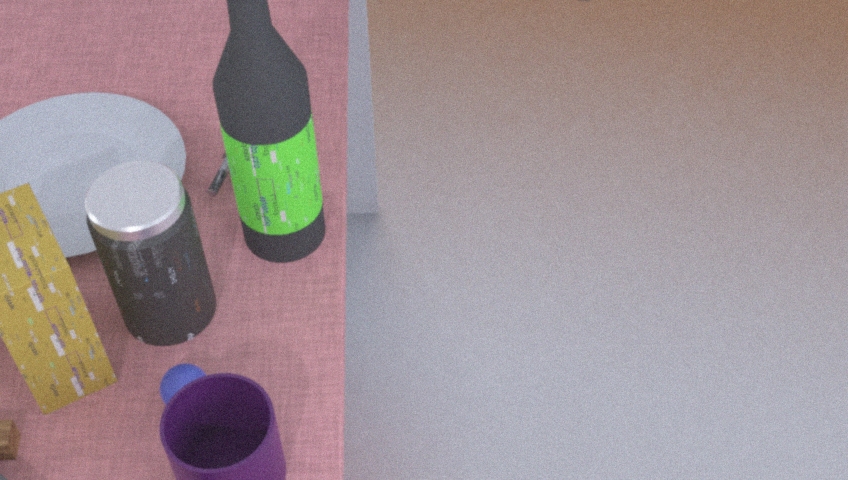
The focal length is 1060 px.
What's the z-distance of the bolt located at (x=219, y=177) from the camera (cm)?
Answer:
101.6 centimeters
Which one is closer to the lens, pixel (x=778, y=418) or the jar located at (x=151, y=252), in this image?
Answer:
the jar located at (x=151, y=252)
Which has the larger depth value, pixel (x=72, y=74) or pixel (x=759, y=396)?
Answer:
pixel (x=759, y=396)
How much distance separates the camera from the box located at (x=45, y=309) (cm)?
Answer:
78.0 centimeters
Tell me how far it is between the box located at (x=45, y=309) and pixel (x=125, y=291). I need it in cm.
Answer:
7.7 centimeters
Pixel (x=50, y=394) vs pixel (x=169, y=87): is the first one farther from the camera? True or false?
Answer:
false
Depth of pixel (x=125, y=291) from the viewer (cm)?
Answer:
84.4 centimeters
What's the distance to pixel (x=257, y=297) from the camera position (cm)?
Answer:
93.7 centimeters
